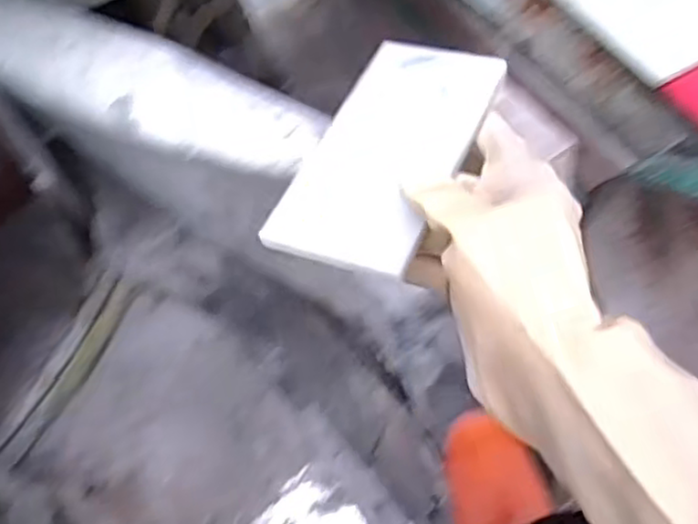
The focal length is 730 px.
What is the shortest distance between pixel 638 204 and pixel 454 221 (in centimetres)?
39.4

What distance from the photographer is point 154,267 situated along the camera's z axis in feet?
4.01

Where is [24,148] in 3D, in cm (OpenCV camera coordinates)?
(-54.2, -19.1, 123.2)

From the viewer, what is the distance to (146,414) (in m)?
1.17

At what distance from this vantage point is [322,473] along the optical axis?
1.11 meters

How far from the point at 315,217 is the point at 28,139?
1007mm

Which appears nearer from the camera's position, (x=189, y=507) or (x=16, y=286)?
(x=189, y=507)

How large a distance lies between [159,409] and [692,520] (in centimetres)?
103.6

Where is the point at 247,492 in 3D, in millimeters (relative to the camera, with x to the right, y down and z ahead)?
(-142, 323, 1060)

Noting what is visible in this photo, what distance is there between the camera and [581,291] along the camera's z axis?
280 millimetres

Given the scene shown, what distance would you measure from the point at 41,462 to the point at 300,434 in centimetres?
37.8

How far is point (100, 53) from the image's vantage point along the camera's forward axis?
2.125 feet

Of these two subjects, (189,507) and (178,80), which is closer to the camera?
(178,80)

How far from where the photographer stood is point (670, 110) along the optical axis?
1.523ft

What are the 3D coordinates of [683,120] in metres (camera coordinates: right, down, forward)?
(0.215, -0.091, 0.458)

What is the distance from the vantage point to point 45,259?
1285 mm

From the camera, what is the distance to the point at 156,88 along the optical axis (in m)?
0.64

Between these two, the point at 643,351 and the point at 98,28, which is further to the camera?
the point at 98,28

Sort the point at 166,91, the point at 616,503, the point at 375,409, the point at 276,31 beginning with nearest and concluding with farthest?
the point at 616,503, the point at 166,91, the point at 276,31, the point at 375,409

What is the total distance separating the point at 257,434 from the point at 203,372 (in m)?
0.14

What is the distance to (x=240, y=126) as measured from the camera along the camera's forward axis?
2.007 feet

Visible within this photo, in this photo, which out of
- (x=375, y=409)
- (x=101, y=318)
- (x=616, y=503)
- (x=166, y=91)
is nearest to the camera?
(x=616, y=503)

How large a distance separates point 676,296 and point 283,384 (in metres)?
0.65
